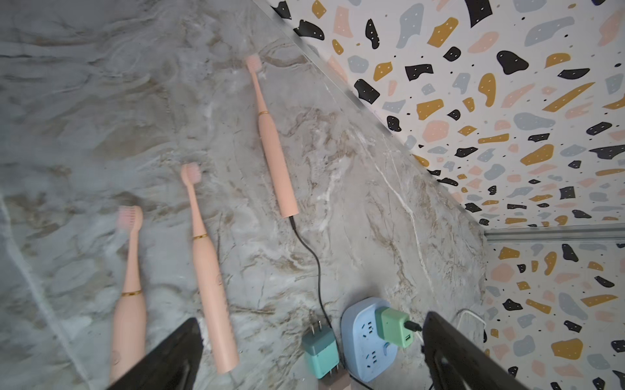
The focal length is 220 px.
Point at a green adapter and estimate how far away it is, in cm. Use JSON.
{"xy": [393, 326], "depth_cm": 31.7}
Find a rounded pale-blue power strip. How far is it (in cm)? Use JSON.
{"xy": [364, 340], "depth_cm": 32.7}
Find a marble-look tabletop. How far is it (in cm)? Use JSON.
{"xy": [101, 100], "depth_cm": 21.5}
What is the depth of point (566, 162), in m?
0.446
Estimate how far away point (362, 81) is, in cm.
43.3
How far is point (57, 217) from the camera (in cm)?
18.9
